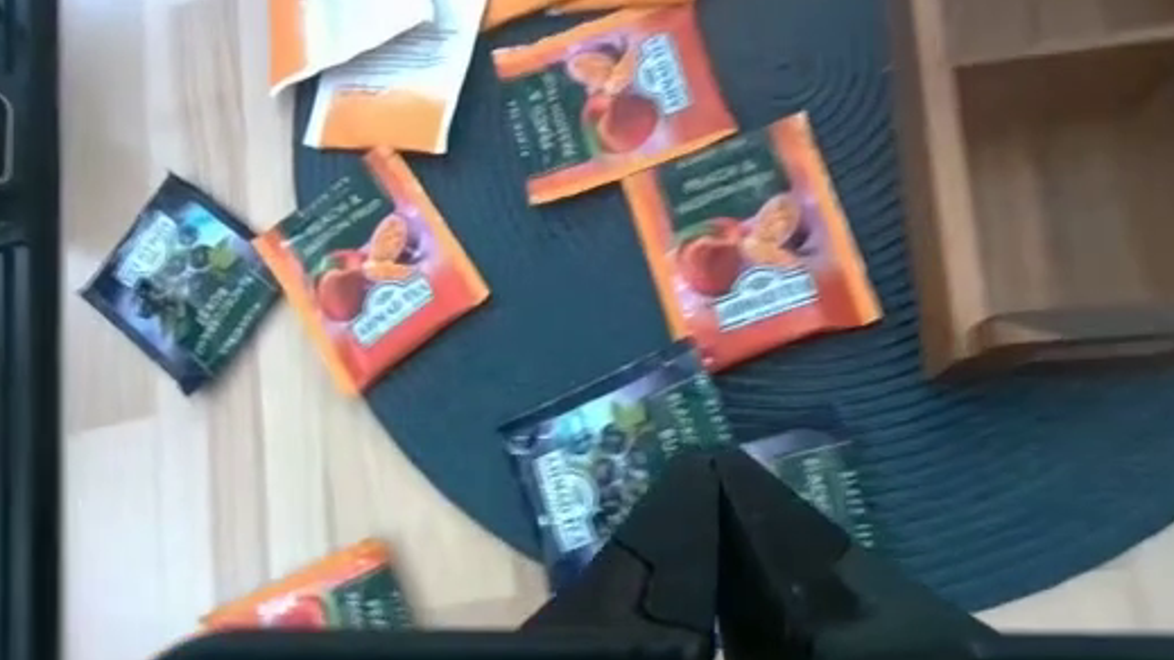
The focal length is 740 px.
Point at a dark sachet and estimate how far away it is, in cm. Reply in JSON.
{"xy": [600, 455], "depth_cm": 24.2}
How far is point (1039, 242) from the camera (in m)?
0.222
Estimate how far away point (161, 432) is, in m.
0.282
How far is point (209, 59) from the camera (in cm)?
31.0
